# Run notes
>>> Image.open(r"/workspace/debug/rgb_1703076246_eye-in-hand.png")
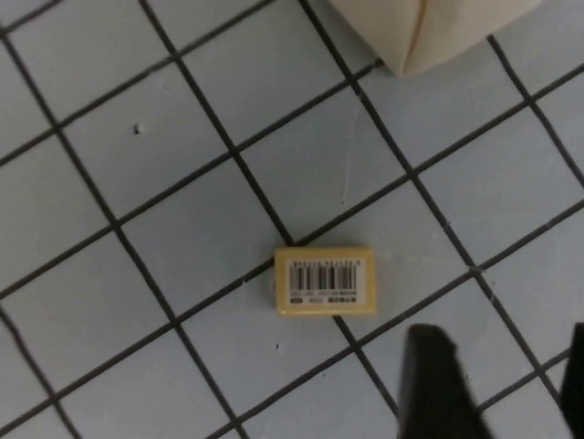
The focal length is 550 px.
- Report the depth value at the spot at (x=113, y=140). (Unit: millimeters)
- Maybe 205 millimetres.
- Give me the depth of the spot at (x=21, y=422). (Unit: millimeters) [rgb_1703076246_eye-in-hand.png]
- Roughly 199 millimetres.
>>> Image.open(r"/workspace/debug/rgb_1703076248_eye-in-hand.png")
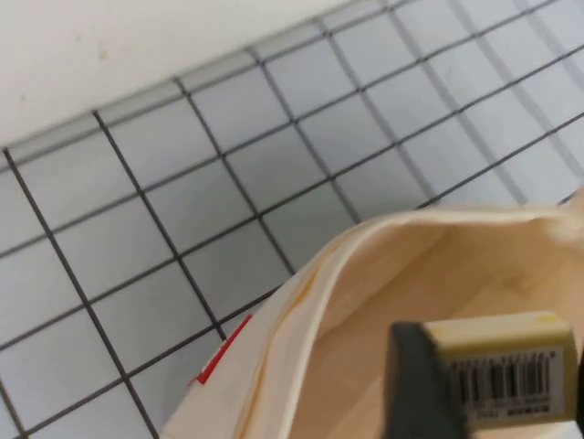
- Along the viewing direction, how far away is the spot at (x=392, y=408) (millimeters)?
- Somewhere near 79 millimetres.
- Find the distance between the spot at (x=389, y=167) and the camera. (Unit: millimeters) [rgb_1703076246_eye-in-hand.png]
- Close to 203 millimetres.
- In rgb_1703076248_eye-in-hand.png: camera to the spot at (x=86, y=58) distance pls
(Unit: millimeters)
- 274 millimetres from the camera.
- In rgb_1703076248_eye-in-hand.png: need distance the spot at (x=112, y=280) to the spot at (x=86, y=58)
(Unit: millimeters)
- 111 millimetres
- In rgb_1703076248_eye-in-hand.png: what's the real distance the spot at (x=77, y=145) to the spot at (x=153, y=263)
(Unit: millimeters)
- About 79 millimetres, straight-line.
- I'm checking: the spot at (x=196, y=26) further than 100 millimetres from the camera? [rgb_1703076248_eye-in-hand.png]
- yes
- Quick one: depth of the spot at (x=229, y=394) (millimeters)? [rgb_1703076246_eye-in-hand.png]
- 199 millimetres or so.
